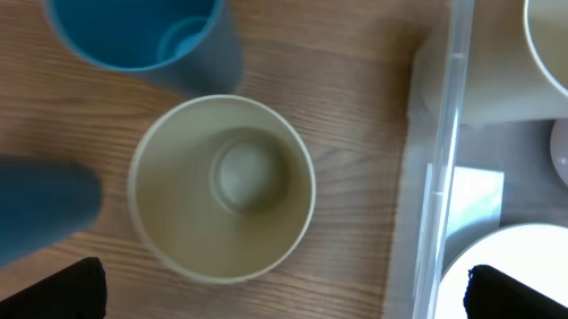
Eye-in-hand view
Find how much deeper the surface at (244, 177) is than the surface at (31, 190) in this image. -> 9.8 centimetres
In this image, which is closer: the surface at (496, 37) or the surface at (237, 165)? -> the surface at (496, 37)
What is the depth value of the surface at (475, 139)? -> 34.0 centimetres
How far away does the surface at (80, 114) sit from the point where this was shot? -> 35.3 centimetres
The surface at (475, 139) and the surface at (244, 177): distance? -> 22.0 centimetres
Work out how far the surface at (328, 49) is from the camera's viewpoint. -> 34.8 centimetres
Measure the straight-line distance from the surface at (31, 190) to the surface at (328, 49). -> 26.8 centimetres
